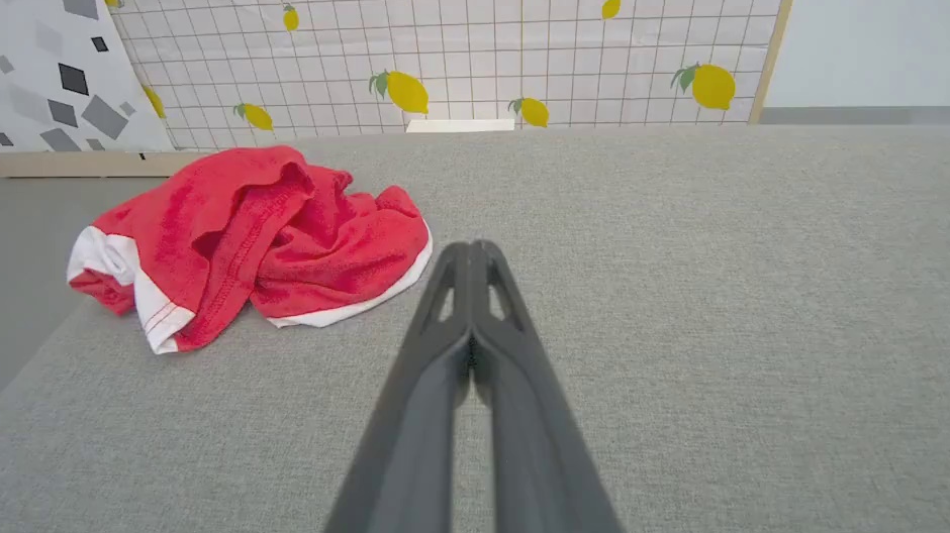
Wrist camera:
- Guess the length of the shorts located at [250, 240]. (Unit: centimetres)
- 23.3 centimetres.
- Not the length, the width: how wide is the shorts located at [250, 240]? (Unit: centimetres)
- 11.1 centimetres.
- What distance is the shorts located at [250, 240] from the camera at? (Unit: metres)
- 0.296 metres.
